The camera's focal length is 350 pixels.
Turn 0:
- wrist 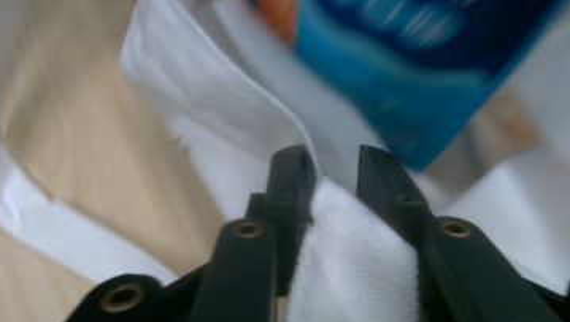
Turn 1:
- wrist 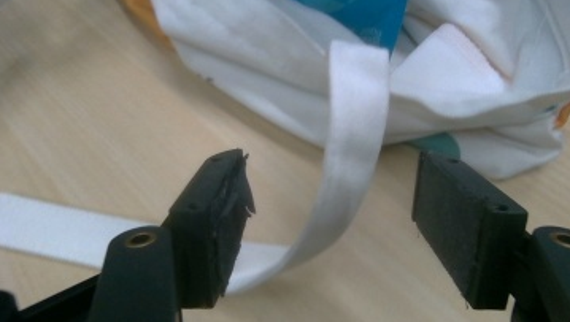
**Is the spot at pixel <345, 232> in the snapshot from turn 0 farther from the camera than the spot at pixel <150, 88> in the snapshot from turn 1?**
No.

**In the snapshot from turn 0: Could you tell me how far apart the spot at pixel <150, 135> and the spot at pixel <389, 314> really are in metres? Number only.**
0.161

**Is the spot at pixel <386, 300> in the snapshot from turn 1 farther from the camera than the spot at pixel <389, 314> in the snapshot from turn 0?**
Yes.

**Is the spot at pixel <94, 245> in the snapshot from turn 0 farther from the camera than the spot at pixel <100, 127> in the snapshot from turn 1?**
No.

